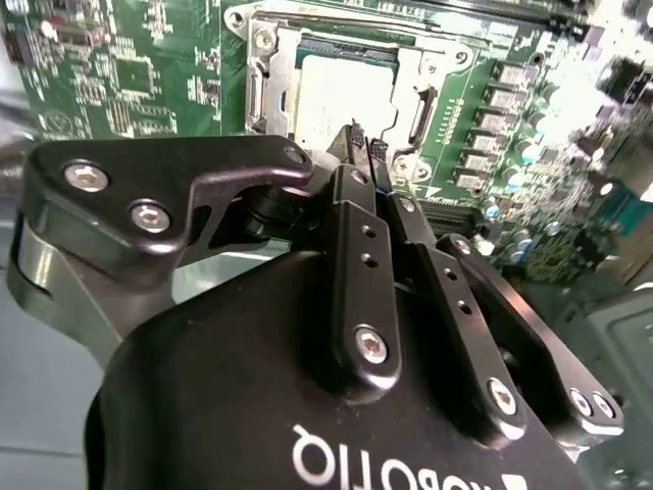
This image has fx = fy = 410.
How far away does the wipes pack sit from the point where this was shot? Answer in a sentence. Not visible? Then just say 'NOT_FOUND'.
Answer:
NOT_FOUND
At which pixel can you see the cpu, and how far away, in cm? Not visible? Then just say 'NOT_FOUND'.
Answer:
(342, 86), 17.0 cm
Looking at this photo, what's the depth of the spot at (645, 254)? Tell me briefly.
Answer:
Maybe 19.9 cm.
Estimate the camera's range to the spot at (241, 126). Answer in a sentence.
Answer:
I'd say 19.0 cm.
